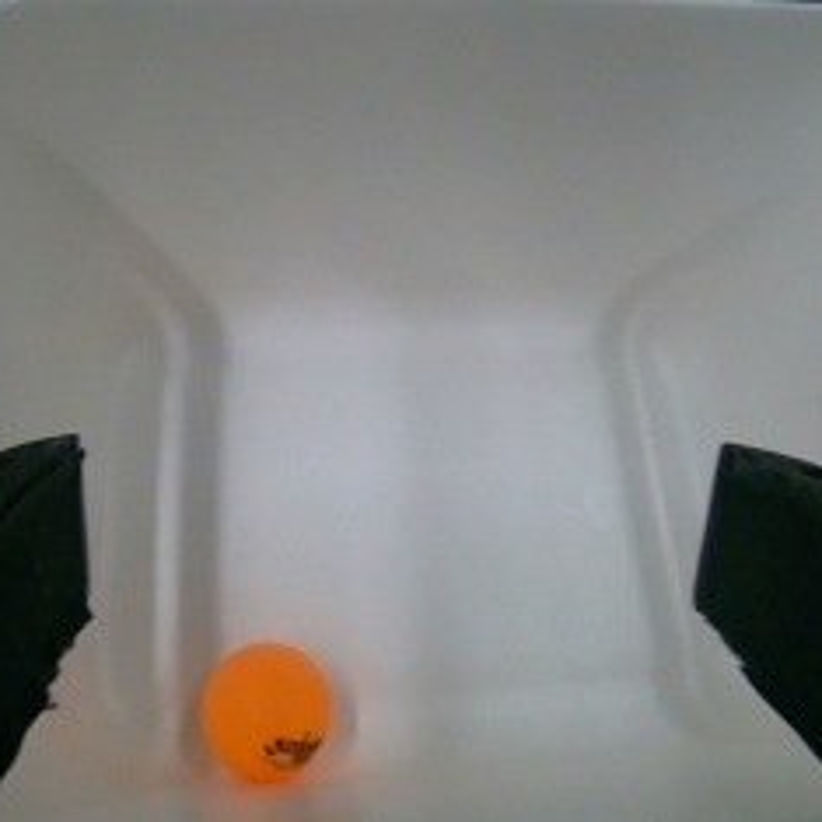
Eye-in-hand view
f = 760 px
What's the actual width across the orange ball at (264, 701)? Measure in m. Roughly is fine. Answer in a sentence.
That'd be about 0.04 meters.
